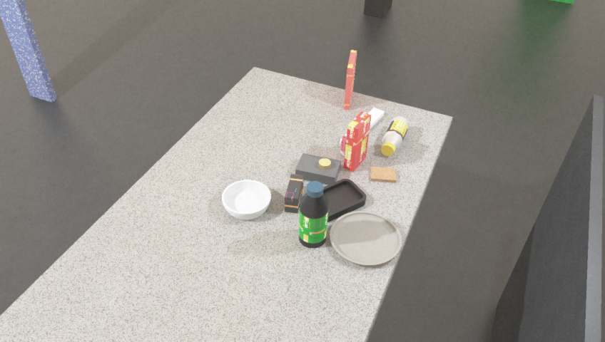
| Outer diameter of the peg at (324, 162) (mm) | 26 mm |
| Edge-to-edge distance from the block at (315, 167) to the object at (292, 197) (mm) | 31 mm |
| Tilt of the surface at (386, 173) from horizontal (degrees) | 0° |
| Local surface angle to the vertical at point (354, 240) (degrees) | 90° |
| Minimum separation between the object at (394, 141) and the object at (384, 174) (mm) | 40 mm |
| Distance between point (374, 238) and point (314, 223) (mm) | 140 mm |
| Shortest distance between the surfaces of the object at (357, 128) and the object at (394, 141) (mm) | 33 mm |
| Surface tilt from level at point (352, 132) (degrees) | 90° |
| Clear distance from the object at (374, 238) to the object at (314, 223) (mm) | 6 mm |
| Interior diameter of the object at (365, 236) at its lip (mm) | 128 mm |
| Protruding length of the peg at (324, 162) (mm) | 11 mm |
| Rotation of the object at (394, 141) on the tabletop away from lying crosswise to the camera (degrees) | 67° |
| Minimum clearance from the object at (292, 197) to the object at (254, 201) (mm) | 30 mm |
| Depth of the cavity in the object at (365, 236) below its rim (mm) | 9 mm |
